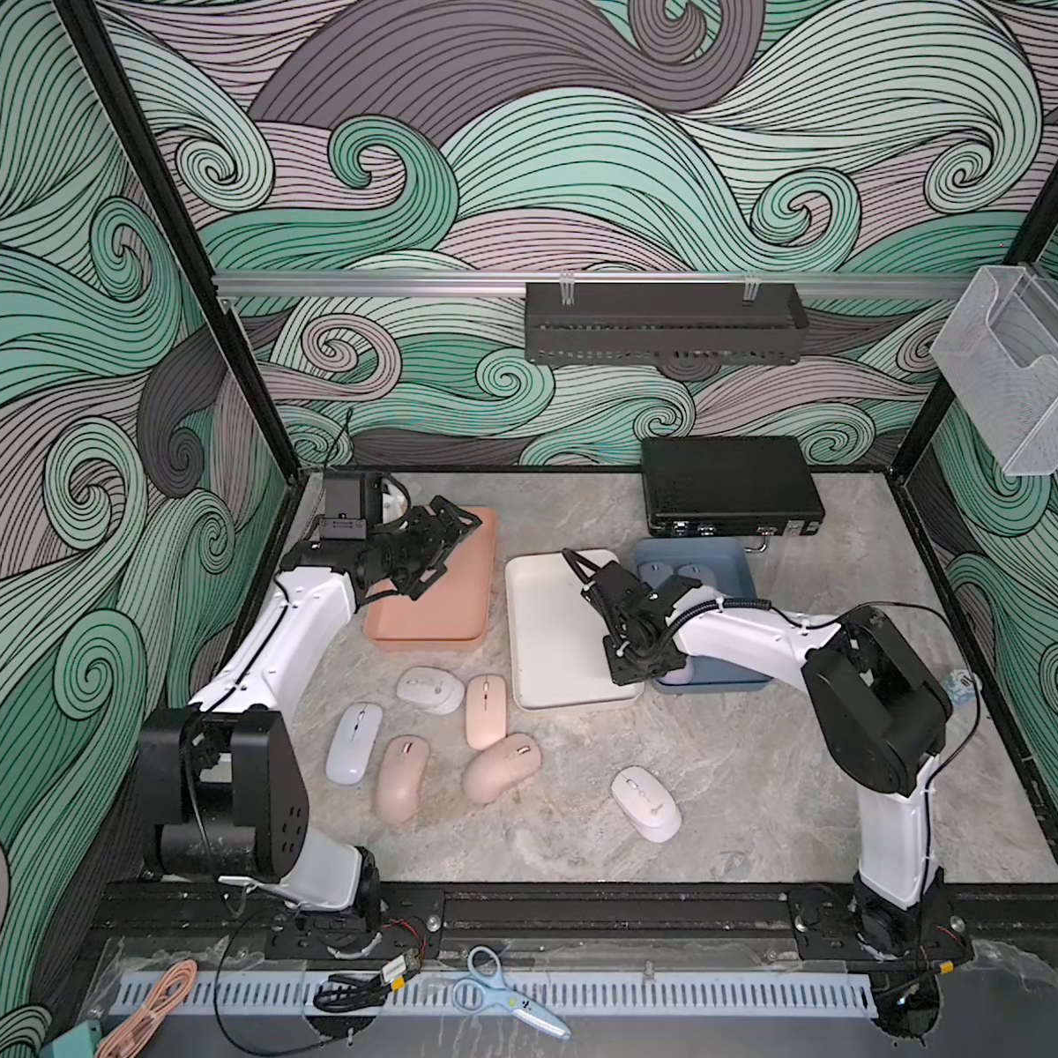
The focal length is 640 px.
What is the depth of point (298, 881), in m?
0.533
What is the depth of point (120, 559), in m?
0.814
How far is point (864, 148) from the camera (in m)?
0.849
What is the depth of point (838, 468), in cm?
125.6
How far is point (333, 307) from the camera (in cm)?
102.8
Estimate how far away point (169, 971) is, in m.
0.710
